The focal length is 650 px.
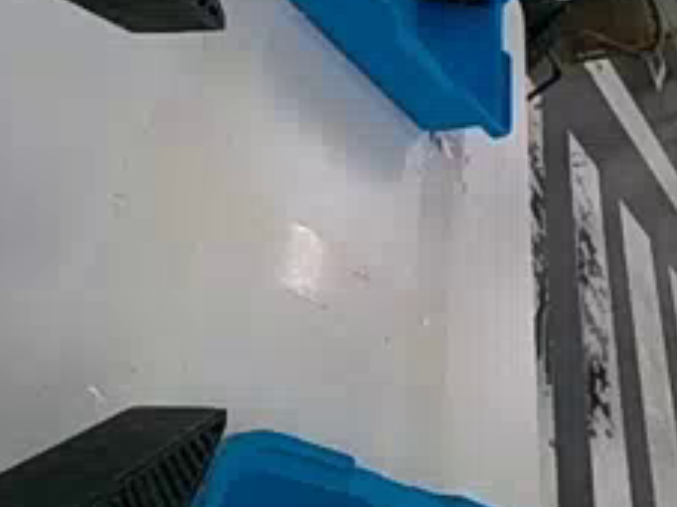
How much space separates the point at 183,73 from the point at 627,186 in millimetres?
4184

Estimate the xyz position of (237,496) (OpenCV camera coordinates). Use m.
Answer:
(-0.042, 0.106, 0.302)

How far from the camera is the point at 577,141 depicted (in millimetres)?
3440

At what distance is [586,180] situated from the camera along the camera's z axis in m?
3.381

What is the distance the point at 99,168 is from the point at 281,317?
0.133 m

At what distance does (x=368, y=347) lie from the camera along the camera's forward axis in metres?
0.461

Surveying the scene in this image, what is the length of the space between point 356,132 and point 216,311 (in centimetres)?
20.3

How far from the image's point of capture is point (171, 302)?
0.358 meters

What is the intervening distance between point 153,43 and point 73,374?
189mm

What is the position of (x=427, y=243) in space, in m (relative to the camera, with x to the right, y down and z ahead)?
(0.078, -0.009, 0.551)

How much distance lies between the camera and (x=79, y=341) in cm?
31.8

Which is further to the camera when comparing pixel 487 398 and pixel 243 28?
pixel 487 398

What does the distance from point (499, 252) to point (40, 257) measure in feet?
1.458

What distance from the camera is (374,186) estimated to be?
1.690ft

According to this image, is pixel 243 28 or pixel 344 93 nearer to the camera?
pixel 243 28

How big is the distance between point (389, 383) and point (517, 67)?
54.0cm

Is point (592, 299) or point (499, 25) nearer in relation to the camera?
point (499, 25)

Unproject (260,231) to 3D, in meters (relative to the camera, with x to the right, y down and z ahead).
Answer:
(-0.045, -0.014, 0.417)

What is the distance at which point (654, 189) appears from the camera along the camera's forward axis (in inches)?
184.51

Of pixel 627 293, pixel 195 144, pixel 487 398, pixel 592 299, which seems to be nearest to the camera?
pixel 195 144

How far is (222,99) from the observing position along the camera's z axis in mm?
418

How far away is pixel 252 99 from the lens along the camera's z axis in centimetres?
43.9

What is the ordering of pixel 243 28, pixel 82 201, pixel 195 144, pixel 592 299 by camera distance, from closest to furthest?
pixel 82 201, pixel 195 144, pixel 243 28, pixel 592 299
